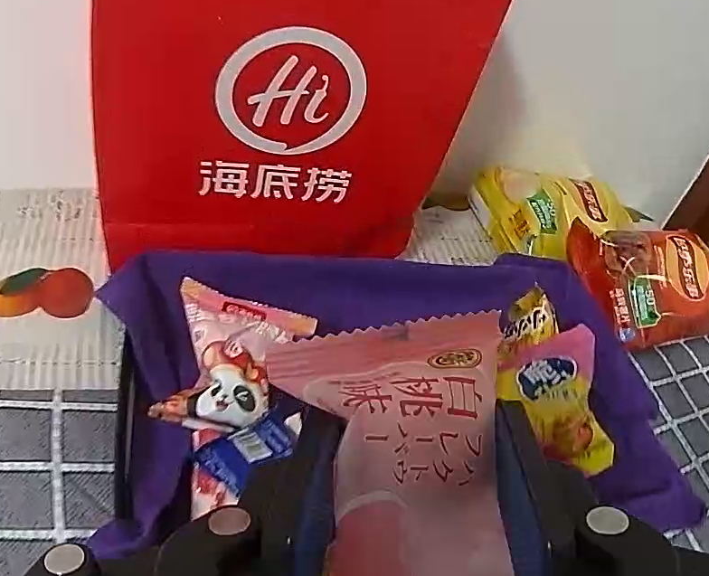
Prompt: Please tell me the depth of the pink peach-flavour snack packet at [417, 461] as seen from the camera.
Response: The camera is 0.102 meters from the pink peach-flavour snack packet at [417, 461].

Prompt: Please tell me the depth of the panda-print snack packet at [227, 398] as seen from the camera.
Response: The camera is 0.276 meters from the panda-print snack packet at [227, 398].

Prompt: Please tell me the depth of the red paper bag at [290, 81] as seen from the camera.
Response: The camera is 0.286 meters from the red paper bag at [290, 81].

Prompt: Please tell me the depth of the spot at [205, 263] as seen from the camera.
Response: The camera is 0.355 meters from the spot at [205, 263].

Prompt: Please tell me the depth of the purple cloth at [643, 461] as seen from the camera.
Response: The camera is 0.316 meters from the purple cloth at [643, 461].

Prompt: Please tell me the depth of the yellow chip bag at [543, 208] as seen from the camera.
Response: The camera is 0.459 meters from the yellow chip bag at [543, 208].

